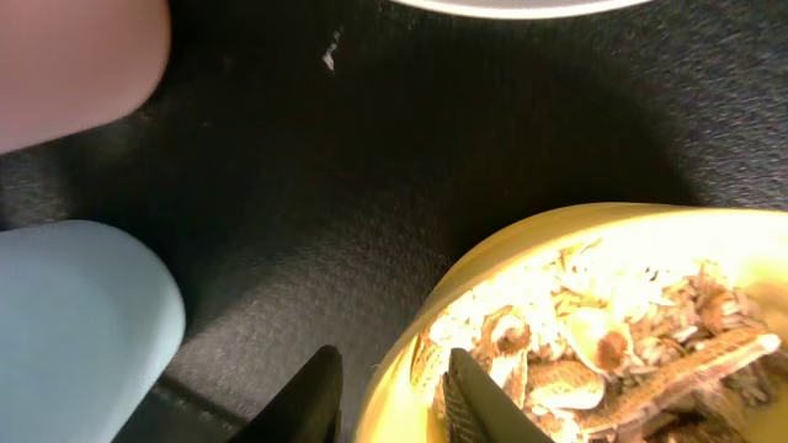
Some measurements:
The bowl seen at (x=734, y=235) right of the gripper? (yes/no)
=> yes
how far do I still have to push forward to be even with the bowl seen at (x=734, y=235)
Tell me briefly.
=> 0.6 cm or so.
